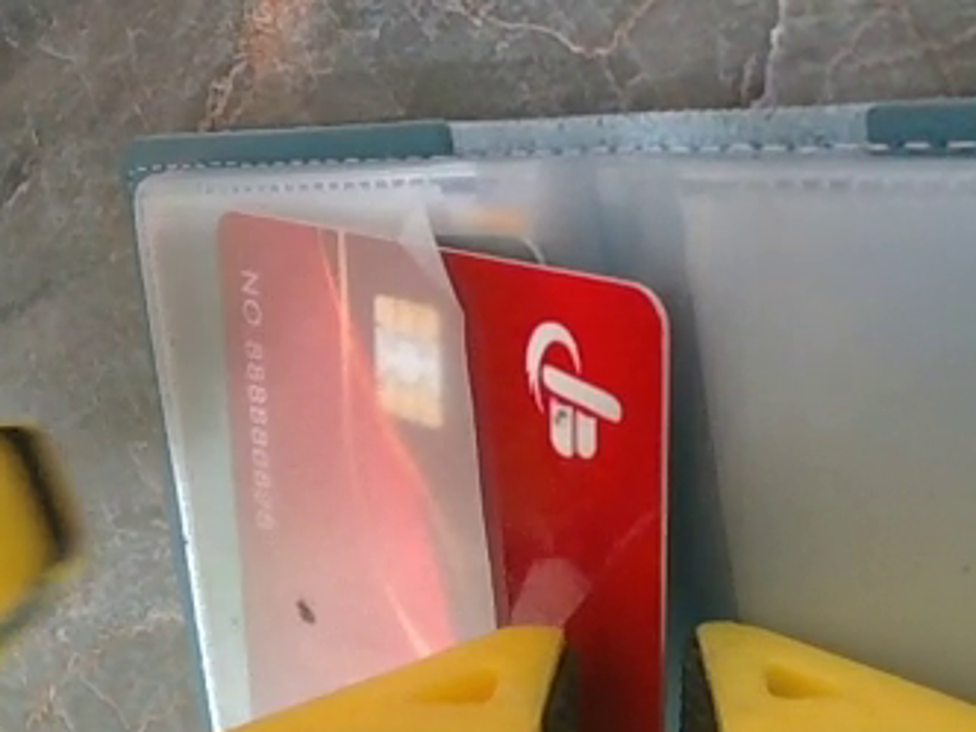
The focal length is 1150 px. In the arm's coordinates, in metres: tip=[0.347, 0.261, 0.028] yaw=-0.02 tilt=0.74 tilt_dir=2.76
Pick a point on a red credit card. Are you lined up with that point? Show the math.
Red credit card: pixel (595, 460)
Where the gripper would land, going straight down: (633, 675)
Offset right in the picture ≈ -0.001 m
Offset up in the picture ≈ 0.020 m
Picture right, in the arm's axes = (cos(yaw), sin(yaw)) = (cos(-0.02), sin(-0.02)) = (1.000, -0.020)
Picture up, in the arm's axes = (-sin(yaw), cos(yaw)) = (0.020, 1.000)
Move = offset right · picture right + offset up · picture up = -0.001 · (1.000, -0.020) + 0.020 · (0.020, 1.000) = (-0.001, 0.020) m
Target = tip + move = (0.347, 0.261) + (-0.001, 0.020) = (0.346, 0.281) m
Distance to move = √((-0.001)² + 0.020²) = 0.02002 m
Lined up (within 0.02 m)? 0.02002 ≥ 0.02, so no
